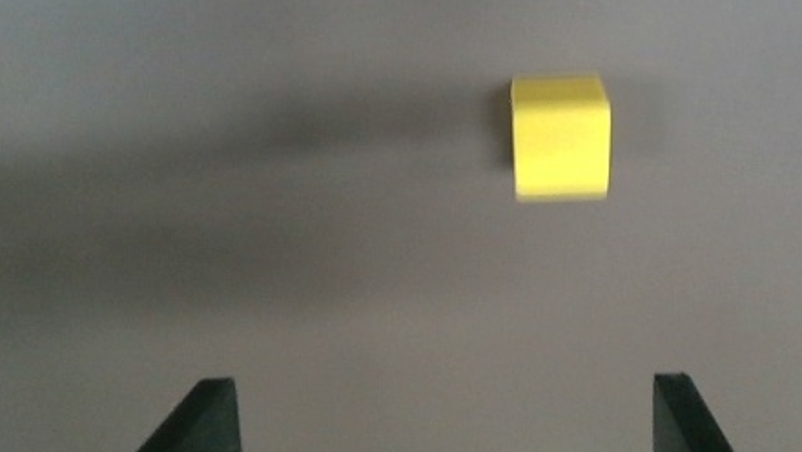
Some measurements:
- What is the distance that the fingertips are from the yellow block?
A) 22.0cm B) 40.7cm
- A) 22.0cm
